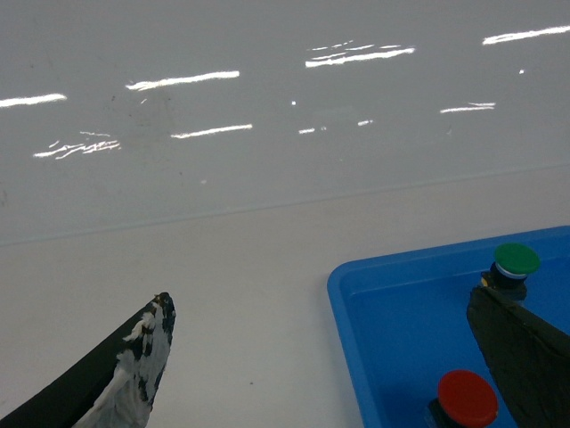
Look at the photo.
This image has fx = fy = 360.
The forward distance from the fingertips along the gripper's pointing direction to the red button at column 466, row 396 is 7 centimetres.
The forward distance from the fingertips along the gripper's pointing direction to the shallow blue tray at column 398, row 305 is 21 centimetres.
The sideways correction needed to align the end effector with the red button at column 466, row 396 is 11 centimetres to the right.
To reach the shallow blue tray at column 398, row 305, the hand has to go right.
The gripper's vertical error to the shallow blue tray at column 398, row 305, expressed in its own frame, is 20 centimetres down.
